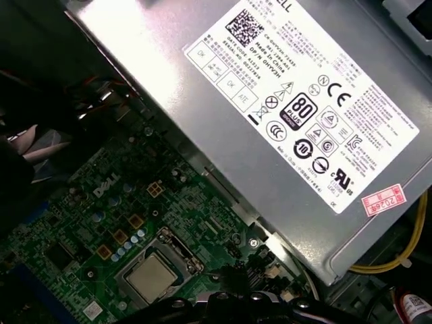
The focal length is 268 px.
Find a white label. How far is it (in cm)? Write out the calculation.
Pixel: (297, 101)
Edge pixels: (227, 13), (379, 173)
Apparent span = √((379 - 227)² + (173 - 13)²) = 221 px
Physical span ≈ 7.8 cm
Depth = focal length × physical span / apparent span = 268 × 7.8 / 221 = 9.5 cm
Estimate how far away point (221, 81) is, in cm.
9.3
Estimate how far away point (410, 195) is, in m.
0.094
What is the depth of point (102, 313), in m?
0.226
